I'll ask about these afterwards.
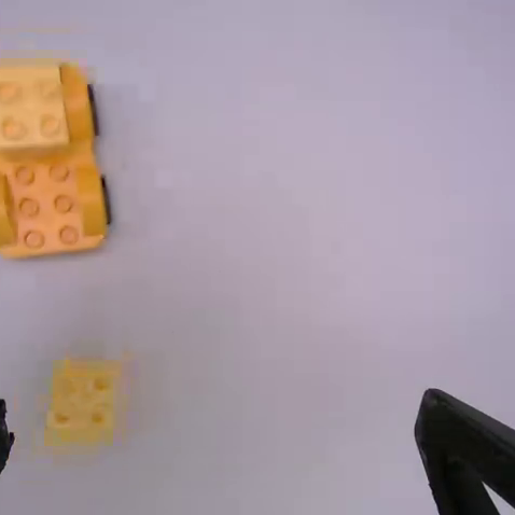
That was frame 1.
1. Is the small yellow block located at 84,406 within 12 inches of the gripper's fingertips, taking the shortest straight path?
yes
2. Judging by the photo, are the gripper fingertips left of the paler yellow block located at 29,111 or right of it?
right
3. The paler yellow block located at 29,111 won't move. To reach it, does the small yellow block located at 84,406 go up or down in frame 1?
up
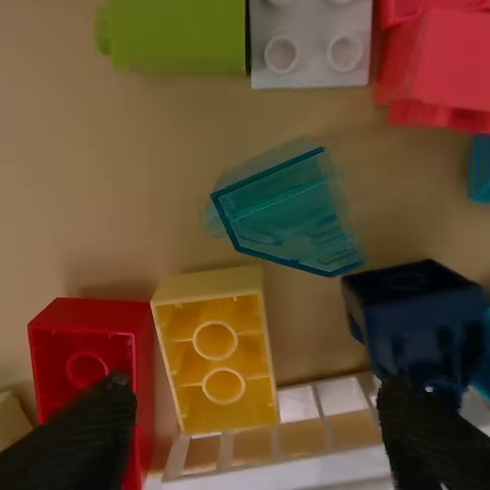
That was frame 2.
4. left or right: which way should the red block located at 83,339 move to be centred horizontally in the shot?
right
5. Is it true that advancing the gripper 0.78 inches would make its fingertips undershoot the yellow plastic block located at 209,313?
yes
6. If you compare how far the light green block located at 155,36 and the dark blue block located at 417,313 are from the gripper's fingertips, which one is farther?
the light green block
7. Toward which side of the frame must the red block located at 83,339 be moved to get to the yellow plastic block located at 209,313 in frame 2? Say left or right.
right
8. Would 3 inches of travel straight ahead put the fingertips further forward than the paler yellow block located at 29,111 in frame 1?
no
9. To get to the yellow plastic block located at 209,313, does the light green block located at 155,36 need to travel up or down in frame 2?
down
